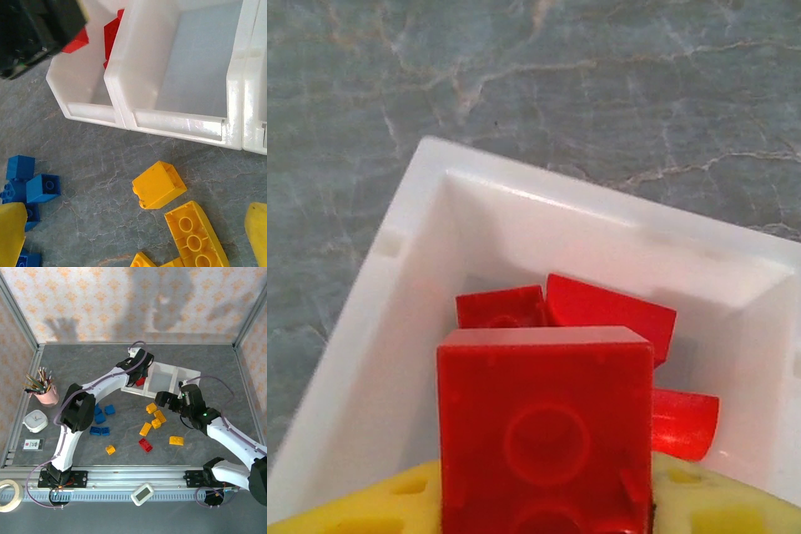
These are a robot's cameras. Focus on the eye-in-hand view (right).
how do i move the hand so it points straight at the white tray at <515, 225>, left/right and up/down
(Unit: centimeters) Answer in a sentence. -> Lining the jaws up with the white tray at <515, 225> requires a translation of 1 cm left and 3 cm up.
Suppose you drive the end effector forward by 4.6 cm. Would you still come up short of the white tray at <515, 225>? Reply YES or NO. -> YES
Please state the horizontal and vertical adjustment that aligns the gripper's axis with the red brick at <544, 461>. (Unit: centimeters) Answer in a sentence. -> Relative to where the gripper currently aims, the red brick at <544, 461> lies 0 cm left and 2 cm up.
